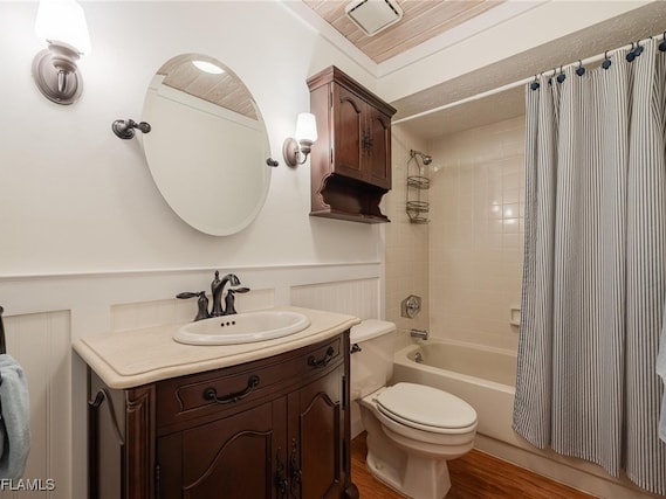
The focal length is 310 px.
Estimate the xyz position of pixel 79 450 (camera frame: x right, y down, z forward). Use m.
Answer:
(-0.79, 0.63, 1.00)

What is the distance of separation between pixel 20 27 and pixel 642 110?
90.8 inches

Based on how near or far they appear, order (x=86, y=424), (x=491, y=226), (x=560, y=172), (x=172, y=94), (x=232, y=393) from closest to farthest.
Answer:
1. (x=232, y=393)
2. (x=86, y=424)
3. (x=172, y=94)
4. (x=560, y=172)
5. (x=491, y=226)

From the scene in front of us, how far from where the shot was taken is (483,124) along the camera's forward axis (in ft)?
8.17

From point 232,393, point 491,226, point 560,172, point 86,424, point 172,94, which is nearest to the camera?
point 232,393

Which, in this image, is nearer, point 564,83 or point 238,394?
point 238,394

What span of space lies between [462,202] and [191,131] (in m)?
2.18

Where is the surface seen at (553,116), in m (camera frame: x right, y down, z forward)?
(1.22, -0.74, 1.63)

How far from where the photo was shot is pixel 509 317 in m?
2.34

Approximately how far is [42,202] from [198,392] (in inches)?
28.9

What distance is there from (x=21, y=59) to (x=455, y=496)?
2358 millimetres

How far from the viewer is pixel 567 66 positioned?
5.12ft

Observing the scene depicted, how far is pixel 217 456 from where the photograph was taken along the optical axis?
80 cm

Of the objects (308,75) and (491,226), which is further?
(491,226)

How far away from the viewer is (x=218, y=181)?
1337 millimetres

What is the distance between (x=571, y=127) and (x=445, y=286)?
1.56 meters

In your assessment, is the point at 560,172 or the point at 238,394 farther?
the point at 560,172

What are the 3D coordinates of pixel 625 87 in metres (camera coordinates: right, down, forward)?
(1.38, -0.76, 1.36)

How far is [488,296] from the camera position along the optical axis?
2.47m

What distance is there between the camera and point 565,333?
1516 millimetres

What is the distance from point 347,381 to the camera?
1230 mm

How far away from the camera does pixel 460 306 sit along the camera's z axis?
8.61ft

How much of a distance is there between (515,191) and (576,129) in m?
0.84
